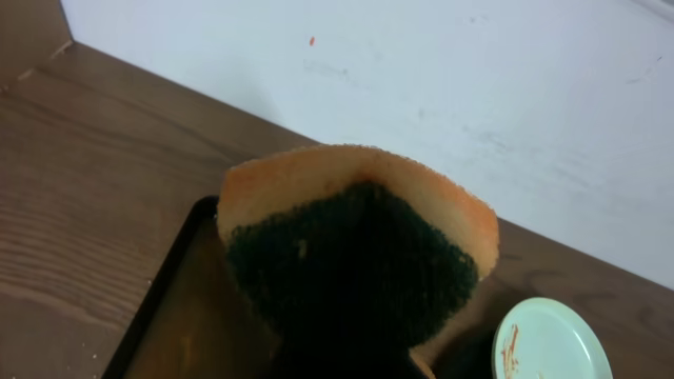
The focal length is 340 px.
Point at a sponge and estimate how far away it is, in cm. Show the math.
Position in the image: (359, 238)
Opposite edges: (358, 146), (358, 351)
Span in pixels = 351 - 146 = 205 px
True span ~ 4.0 cm
Depth = focal length * true span / span in pixels = 340 * 4.0 / 205 = 6.6 cm
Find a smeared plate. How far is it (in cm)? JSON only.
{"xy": [546, 342], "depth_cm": 47.4}
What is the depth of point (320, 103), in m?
0.514
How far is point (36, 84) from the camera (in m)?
0.467
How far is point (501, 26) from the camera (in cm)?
37.5
